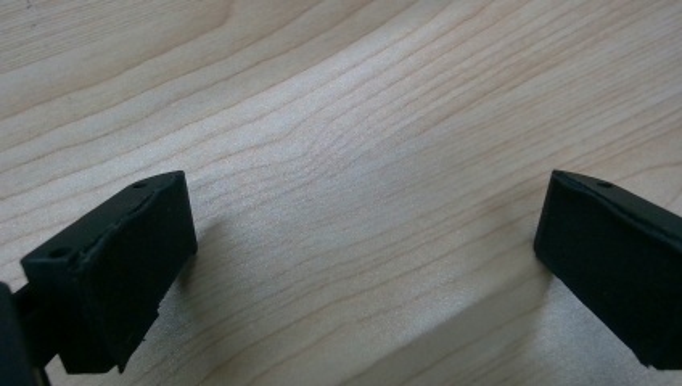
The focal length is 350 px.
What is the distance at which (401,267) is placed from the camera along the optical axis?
0.313 ft

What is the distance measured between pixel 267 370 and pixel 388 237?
4.6 cm

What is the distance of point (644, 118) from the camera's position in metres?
0.12

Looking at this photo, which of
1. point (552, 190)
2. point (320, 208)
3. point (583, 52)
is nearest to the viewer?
point (552, 190)

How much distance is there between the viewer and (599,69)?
4.79 inches

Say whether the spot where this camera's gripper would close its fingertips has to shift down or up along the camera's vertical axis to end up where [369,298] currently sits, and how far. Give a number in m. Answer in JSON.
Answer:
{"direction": "down", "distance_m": 0.026}

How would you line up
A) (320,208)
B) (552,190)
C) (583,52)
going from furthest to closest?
(583,52) → (320,208) → (552,190)

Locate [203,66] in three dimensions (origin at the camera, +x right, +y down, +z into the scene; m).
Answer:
(-0.048, -0.044, 0.120)

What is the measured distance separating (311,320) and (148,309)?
38 mm

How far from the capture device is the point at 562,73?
4.77 inches

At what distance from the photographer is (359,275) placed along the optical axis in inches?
3.72

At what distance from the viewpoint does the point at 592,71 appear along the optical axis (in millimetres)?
122

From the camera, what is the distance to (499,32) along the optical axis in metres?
0.13

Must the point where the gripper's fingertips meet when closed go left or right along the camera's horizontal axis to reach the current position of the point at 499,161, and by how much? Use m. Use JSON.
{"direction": "right", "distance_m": 0.039}

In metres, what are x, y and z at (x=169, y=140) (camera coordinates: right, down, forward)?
(-0.054, -0.017, 0.110)

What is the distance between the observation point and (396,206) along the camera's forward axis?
10.2 centimetres

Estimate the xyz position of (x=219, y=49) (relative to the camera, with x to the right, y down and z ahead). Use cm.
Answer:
(-4.3, -5.1, 12.3)

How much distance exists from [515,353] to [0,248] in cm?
14.1

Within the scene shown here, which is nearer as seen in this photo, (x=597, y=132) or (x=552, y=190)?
(x=552, y=190)

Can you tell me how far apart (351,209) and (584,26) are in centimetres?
11.4

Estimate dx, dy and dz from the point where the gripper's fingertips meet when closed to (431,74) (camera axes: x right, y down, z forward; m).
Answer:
(0.021, -0.043, 0.009)

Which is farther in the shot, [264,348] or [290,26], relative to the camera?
[290,26]

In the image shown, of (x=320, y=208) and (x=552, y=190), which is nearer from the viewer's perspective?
(x=552, y=190)

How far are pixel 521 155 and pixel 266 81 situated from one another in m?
0.09

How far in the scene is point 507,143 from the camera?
0.362 feet

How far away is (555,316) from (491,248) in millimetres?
23

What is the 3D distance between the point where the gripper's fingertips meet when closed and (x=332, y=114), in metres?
0.03
